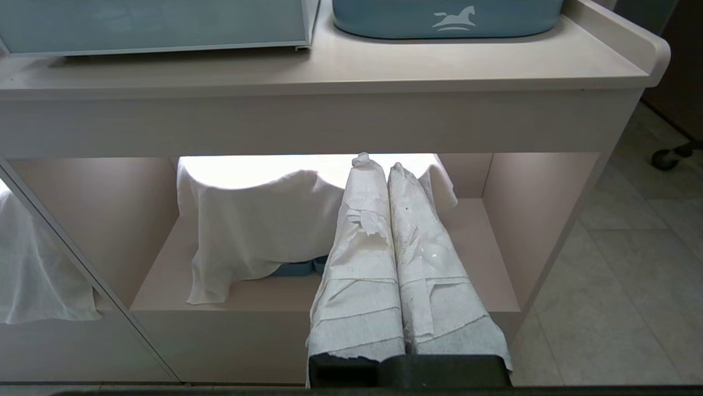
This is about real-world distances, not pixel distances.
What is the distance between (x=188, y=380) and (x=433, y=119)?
0.98 m

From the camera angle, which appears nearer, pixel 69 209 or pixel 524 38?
pixel 524 38

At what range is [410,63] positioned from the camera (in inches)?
17.47

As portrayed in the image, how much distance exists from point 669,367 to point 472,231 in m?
0.78

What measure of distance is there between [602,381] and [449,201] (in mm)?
739

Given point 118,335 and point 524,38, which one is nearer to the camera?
point 524,38

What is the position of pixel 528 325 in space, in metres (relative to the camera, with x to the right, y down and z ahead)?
(0.554, 0.400, 1.131)

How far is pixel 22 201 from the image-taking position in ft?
1.86

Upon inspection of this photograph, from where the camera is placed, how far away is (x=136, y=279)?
79.5cm

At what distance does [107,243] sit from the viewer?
712 mm

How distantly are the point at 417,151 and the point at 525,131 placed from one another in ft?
0.45

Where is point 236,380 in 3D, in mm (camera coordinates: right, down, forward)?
(-317, 502, 995)

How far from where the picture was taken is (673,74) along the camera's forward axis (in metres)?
1.78

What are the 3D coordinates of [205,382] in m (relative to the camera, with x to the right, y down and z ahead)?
(-0.405, 0.512, 1.004)

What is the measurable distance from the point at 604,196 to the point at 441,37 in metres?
1.42

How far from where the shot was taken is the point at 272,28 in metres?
0.44

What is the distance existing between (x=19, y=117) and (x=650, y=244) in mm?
1810

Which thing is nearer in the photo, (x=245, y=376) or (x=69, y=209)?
(x=69, y=209)

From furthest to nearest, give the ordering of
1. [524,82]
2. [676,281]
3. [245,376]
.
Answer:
1. [676,281]
2. [245,376]
3. [524,82]

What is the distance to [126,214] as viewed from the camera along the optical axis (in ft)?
2.52

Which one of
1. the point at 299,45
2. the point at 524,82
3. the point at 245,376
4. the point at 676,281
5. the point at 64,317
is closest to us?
the point at 524,82

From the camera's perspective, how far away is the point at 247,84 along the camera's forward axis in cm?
41.7

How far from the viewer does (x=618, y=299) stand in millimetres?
1201
